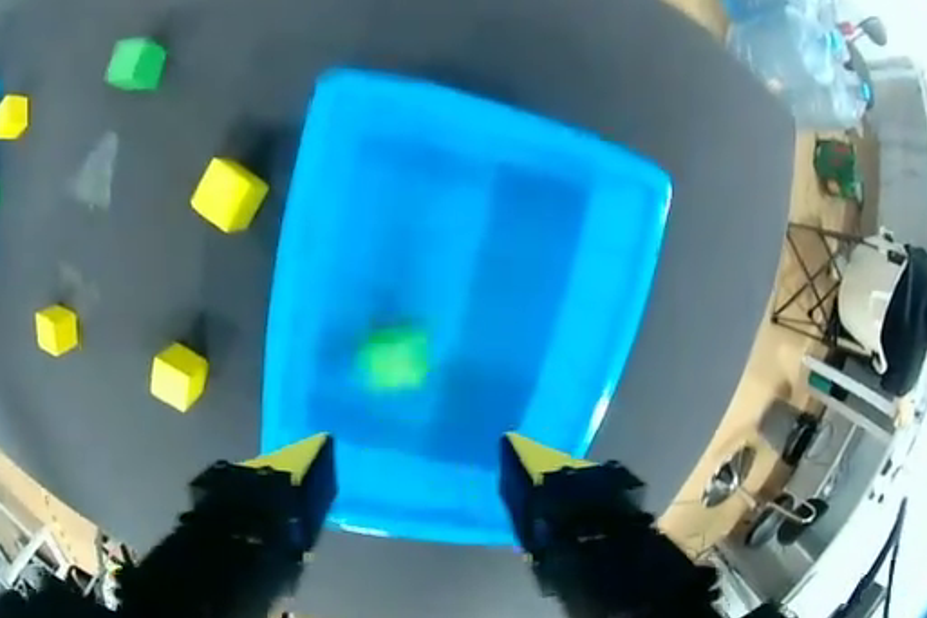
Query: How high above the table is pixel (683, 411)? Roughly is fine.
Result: Approximately 0 inches
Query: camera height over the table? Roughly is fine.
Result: Approximately 9 inches
